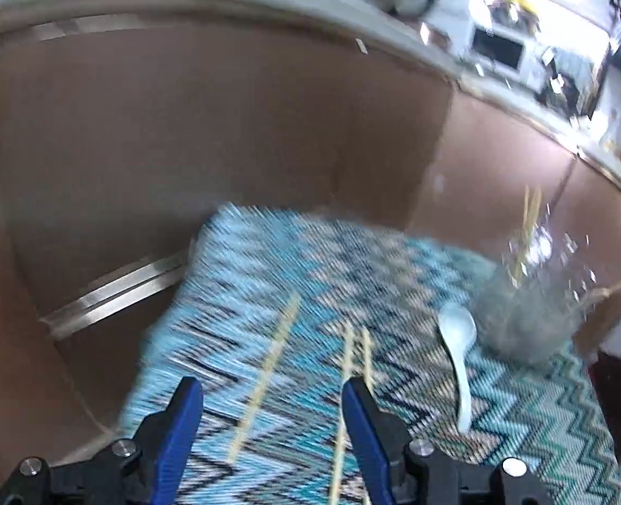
From where the picture was taken, point (76, 297) is about 12.6 inches away.
Taking depth into account, point (296, 146) and point (76, 297) are 15.2 inches apart.
The distance from the camera to point (226, 238) comes out to 16.4 inches.
The distance between the lens and point (296, 146) is 20.1 inches.
